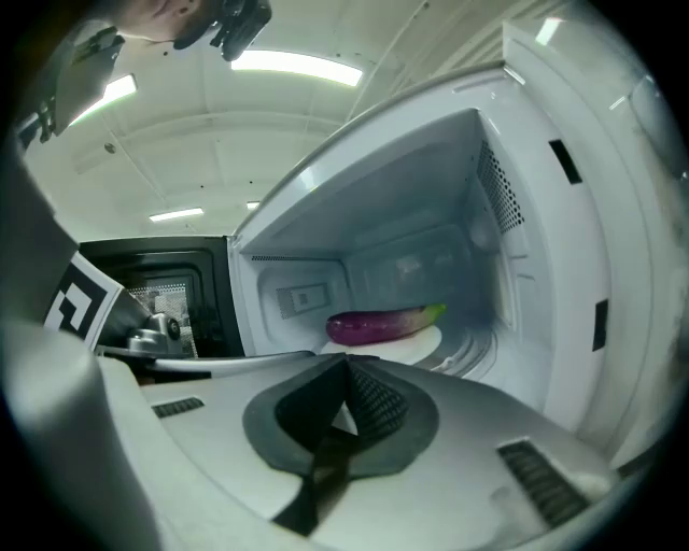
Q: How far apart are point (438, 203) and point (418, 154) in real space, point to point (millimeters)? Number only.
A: 126
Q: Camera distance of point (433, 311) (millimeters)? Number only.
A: 192
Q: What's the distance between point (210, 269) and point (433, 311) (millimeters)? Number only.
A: 296
